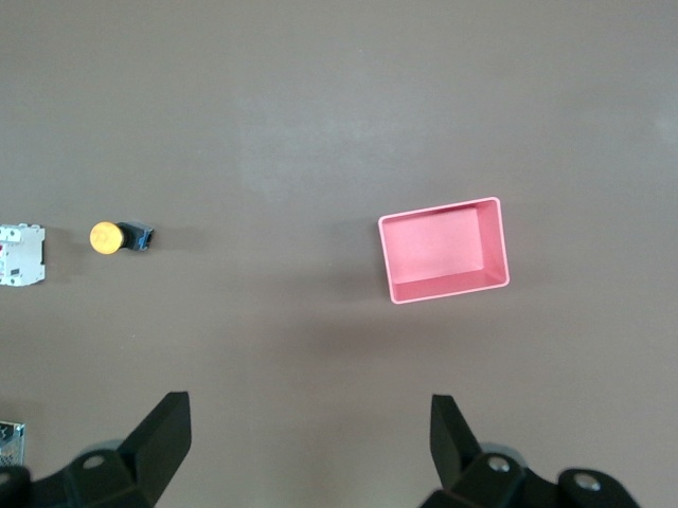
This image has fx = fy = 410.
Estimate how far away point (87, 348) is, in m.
0.593
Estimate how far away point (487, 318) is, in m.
0.568
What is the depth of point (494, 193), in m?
0.545
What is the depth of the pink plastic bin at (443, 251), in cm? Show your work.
True size ≈ 15.3 cm
Opposite edges: (385, 260), (504, 240)
Size in pixels = √((504 − 385)² + (260 − 240)²) = 121 px
Distance from the camera = focal length × true size / size in pixels = 410 × 15.3 / 121 = 51.8 cm
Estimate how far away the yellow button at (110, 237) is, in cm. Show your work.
True size ≈ 3.9 cm
Opposite edges: (90, 237), (123, 237)
Size in pixels = 123 − 90 = 33 px
Distance from the camera = focal length × true size / size in pixels = 410 × 3.9 / 33 = 48.5 cm
